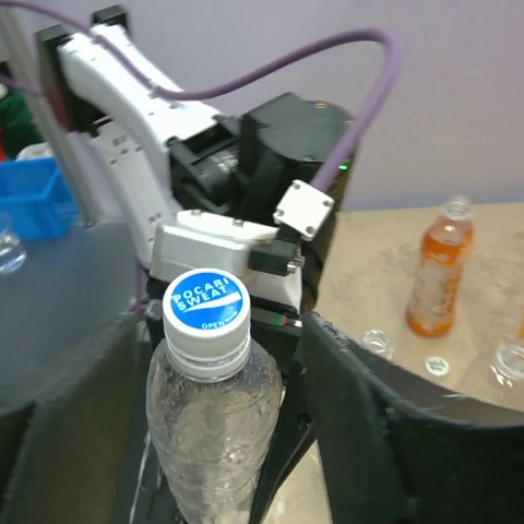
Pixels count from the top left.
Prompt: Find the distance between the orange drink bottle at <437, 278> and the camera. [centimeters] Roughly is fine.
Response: 53 centimeters

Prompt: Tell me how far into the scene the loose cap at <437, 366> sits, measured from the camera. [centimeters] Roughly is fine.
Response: 57 centimeters

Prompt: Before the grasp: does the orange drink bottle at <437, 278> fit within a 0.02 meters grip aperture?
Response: no

